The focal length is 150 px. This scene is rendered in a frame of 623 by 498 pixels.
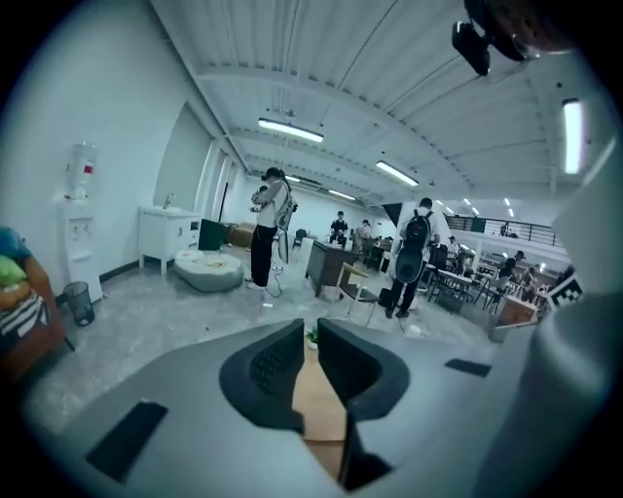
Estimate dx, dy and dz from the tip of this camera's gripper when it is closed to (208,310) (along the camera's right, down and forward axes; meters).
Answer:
(-0.984, 0.550, 1.082)

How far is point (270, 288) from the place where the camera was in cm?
202.8

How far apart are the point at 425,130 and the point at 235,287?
3.649 metres

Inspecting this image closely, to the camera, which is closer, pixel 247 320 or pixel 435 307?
pixel 247 320

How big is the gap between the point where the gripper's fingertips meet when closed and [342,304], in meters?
2.117

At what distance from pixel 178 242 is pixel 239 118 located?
2.793 metres

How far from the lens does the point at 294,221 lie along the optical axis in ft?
15.399

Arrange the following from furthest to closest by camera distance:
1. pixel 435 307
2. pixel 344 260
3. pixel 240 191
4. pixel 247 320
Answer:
pixel 240 191 → pixel 435 307 → pixel 344 260 → pixel 247 320

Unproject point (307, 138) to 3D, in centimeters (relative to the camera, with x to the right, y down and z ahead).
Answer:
(-7.0, -248.7, 287.3)

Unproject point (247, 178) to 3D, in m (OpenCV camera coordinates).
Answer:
(-2.082, -2.337, 4.425)

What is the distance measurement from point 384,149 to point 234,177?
14.392 feet

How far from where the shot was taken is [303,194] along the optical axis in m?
4.527

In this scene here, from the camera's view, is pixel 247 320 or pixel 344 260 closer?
pixel 247 320

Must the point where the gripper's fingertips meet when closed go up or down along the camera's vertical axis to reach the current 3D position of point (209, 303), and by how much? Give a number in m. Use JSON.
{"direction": "down", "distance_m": 0.519}

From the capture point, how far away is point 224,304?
1361 millimetres

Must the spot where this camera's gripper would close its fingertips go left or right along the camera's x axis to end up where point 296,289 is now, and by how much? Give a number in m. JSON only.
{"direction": "left", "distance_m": 0.221}

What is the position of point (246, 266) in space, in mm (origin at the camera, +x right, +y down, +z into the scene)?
(-1195, 334, 2637)

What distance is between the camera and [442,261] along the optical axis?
3.271 m

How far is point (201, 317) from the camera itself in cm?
107.0

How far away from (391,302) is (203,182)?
4.548 metres

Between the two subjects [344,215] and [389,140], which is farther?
[344,215]

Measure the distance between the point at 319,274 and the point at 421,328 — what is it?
1694 mm

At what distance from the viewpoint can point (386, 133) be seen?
2.015 metres

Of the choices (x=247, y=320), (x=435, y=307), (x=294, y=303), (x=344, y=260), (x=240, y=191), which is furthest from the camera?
(x=240, y=191)

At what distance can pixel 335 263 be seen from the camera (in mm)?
2037

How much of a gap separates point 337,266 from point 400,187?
3583 mm

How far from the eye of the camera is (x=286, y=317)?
57.76 inches
